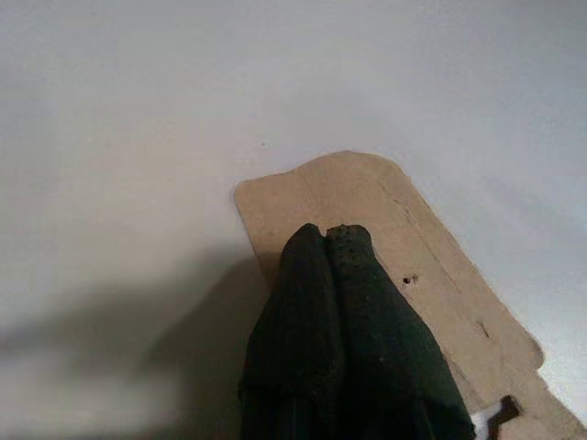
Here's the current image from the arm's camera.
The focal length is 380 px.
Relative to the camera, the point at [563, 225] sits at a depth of 12.8 centimetres.
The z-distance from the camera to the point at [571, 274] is 11.7 centimetres.
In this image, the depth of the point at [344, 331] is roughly 6.2 centimetres.
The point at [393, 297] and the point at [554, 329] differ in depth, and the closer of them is the point at [393, 297].
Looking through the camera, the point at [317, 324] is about 6.1 centimetres away.
